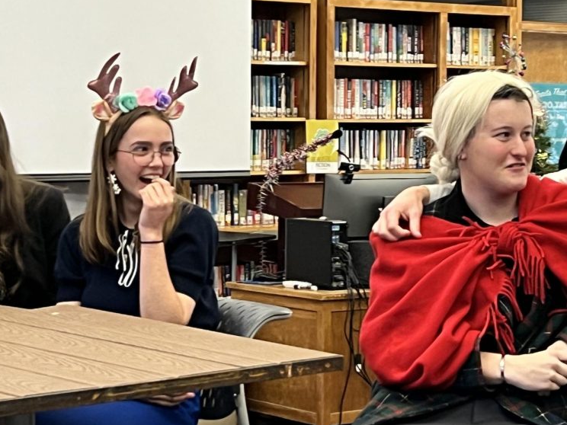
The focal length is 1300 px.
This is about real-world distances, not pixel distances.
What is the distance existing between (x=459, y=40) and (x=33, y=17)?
119 inches

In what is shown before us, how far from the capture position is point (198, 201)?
23.1 feet

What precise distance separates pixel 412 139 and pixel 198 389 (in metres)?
5.97

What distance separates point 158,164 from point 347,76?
4825 mm

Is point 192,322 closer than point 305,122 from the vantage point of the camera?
Yes

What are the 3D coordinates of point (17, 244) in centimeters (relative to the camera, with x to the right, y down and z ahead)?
(-66, 8, 326)

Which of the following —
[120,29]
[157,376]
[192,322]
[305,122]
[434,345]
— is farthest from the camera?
[305,122]

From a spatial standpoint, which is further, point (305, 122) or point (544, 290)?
point (305, 122)

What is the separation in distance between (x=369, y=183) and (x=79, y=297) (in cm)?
194

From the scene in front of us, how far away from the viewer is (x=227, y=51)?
6633 mm

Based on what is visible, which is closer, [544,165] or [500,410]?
[500,410]

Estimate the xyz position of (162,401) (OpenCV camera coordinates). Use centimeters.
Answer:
(-25, 40, 273)

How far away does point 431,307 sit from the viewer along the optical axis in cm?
256

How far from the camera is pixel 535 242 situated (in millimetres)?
2577

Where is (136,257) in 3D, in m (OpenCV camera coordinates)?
(-0.34, 0.10, 3.01)

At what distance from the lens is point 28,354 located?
233 cm

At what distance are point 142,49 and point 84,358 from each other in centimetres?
425

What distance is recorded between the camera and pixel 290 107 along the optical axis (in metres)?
7.53

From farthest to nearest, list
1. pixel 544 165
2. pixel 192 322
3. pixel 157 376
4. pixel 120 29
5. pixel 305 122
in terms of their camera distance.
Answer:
pixel 305 122, pixel 120 29, pixel 544 165, pixel 192 322, pixel 157 376

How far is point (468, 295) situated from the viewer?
101 inches

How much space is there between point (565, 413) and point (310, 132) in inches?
195

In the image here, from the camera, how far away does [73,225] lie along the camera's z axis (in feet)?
10.2

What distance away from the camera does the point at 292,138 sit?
7628 mm
